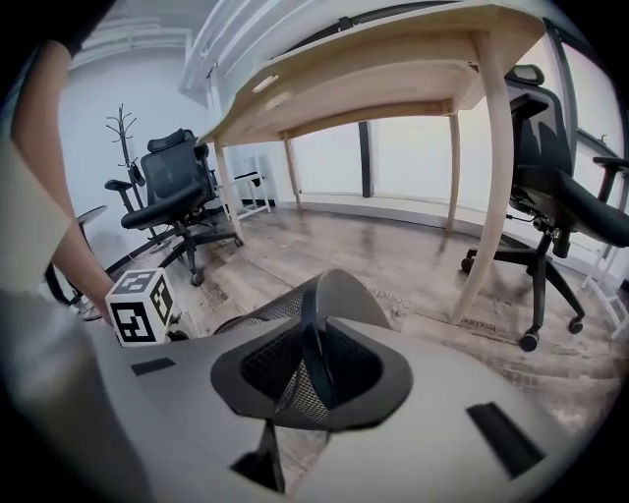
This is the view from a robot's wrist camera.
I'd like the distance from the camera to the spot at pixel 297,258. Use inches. about 29.6 in
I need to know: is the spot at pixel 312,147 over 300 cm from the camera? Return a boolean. false
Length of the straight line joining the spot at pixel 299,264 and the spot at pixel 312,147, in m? about 1.313 m
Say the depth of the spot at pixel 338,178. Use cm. about 141.0 cm
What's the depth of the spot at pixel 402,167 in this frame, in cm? about 105.3 cm
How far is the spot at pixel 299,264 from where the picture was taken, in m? about 0.710 m
